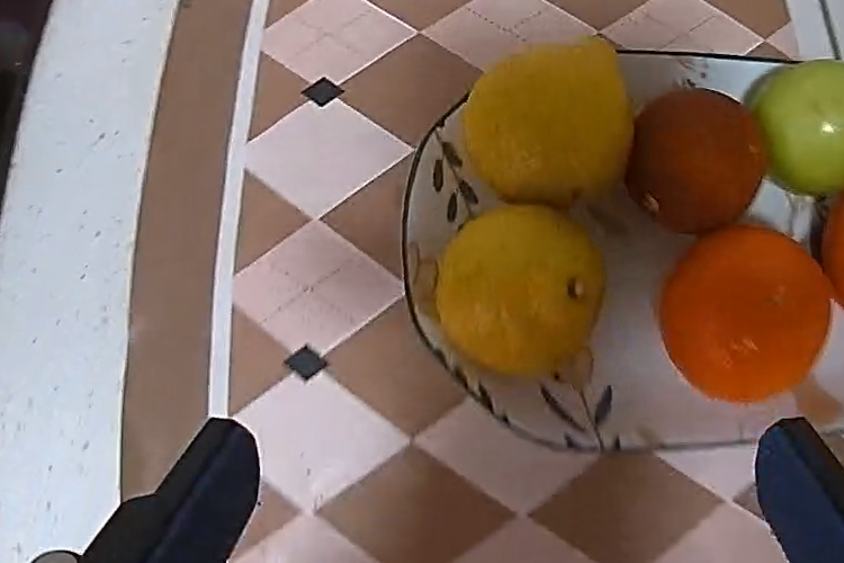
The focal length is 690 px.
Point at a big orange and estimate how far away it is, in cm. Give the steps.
Position in the image: (745, 302)
Opposite edges: (704, 394), (784, 235)
Span in pixels = √((784 - 704)² + (394 - 235)²) = 178 px
Physical span ≈ 6.3 cm
Distance = focal length × physical span / span in pixels = 690 × 6.3 / 178 = 24.4 cm
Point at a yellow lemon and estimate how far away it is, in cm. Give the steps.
Position in the image: (520, 282)
Opposite edges: (507, 374), (531, 205)
Span in pixels = √((531 - 507)² + (374 - 205)²) = 171 px
Physical span ≈ 5.7 cm
Distance = focal length × physical span / span in pixels = 690 × 5.7 / 171 = 23.0 cm
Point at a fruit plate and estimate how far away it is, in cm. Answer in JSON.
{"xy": [620, 393], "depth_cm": 25.8}
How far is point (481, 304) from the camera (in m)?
0.219
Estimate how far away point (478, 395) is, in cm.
24.0
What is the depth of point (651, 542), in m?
0.253
